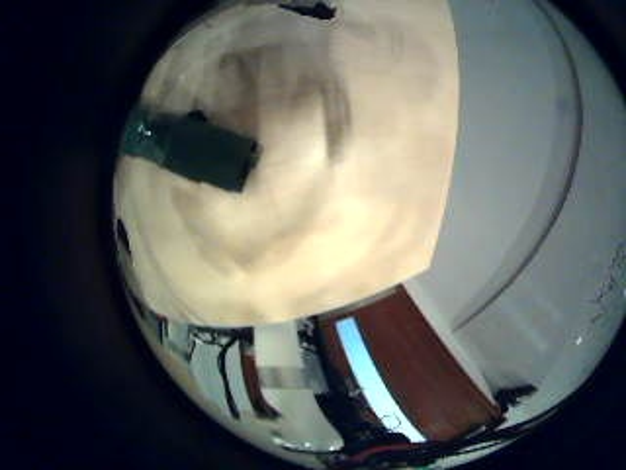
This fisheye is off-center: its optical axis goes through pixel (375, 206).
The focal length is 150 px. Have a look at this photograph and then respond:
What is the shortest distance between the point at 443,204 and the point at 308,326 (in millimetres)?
430

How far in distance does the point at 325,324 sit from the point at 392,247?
1694mm

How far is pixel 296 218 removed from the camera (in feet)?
0.396

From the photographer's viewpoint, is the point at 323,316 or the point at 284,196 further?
the point at 323,316

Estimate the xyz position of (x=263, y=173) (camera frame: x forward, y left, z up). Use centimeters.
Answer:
(9.2, 8.6, 2.5)

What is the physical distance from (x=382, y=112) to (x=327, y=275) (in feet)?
0.612

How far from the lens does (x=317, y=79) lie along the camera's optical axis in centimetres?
7.8

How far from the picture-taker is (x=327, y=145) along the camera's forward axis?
104mm

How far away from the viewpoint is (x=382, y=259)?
7.82 inches

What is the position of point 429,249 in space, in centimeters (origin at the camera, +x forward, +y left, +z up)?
(24.3, -9.2, -7.4)

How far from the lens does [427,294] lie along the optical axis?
1262 mm

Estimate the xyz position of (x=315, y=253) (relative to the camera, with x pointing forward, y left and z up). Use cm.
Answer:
(14.7, 6.5, -5.0)

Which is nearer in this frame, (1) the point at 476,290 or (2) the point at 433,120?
(2) the point at 433,120

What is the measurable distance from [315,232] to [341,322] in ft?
5.445

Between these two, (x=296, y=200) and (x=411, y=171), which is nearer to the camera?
(x=296, y=200)

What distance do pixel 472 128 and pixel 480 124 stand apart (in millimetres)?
44

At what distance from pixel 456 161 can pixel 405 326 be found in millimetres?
1452

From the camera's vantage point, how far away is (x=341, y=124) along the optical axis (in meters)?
0.101

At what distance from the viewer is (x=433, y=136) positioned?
0.138 metres

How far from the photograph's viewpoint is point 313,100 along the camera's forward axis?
0.085m

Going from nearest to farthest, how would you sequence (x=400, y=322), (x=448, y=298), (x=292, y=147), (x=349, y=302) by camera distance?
(x=292, y=147), (x=349, y=302), (x=448, y=298), (x=400, y=322)

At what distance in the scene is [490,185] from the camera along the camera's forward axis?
0.531m

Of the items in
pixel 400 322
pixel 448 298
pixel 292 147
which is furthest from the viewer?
pixel 400 322
